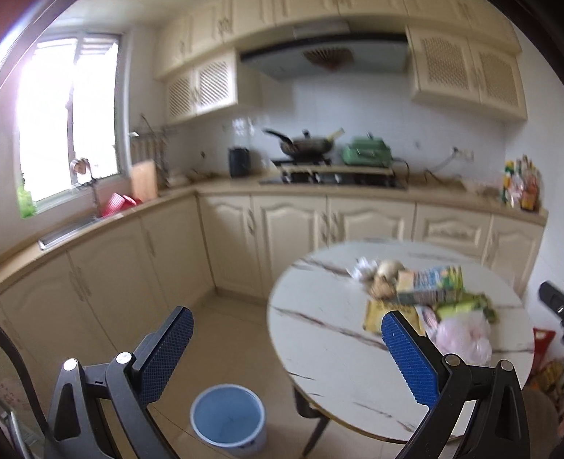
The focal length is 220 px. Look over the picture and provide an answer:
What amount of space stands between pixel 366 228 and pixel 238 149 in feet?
3.672

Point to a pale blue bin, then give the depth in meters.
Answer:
[229, 420], 0.651 meters

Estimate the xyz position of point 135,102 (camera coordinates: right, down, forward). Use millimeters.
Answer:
(-1153, -1019, 1348)

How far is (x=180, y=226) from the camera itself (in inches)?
50.28

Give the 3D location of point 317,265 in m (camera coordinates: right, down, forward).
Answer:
(0.075, 0.077, 0.488)

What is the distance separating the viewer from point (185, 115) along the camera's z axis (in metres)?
1.591

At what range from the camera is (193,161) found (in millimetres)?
2012

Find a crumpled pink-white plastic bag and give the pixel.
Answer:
[464,336]

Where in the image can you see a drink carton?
(431,282)

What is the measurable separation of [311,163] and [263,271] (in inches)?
28.60

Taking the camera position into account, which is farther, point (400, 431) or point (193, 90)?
point (193, 90)

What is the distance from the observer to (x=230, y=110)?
161.0cm

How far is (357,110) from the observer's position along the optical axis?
1388 mm

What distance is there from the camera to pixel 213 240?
1531 millimetres

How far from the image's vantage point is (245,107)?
1.589 meters

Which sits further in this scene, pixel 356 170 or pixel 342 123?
pixel 342 123

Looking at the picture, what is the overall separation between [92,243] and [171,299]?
0.611 m

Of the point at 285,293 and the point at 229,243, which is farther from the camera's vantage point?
the point at 229,243

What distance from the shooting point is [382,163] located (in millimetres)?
1081

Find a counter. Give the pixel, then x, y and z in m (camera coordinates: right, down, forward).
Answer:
(227, 186), at (-0.327, -0.263, 1.360)

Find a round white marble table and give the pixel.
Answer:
(322, 355)

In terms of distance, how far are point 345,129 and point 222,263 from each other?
4.156 feet
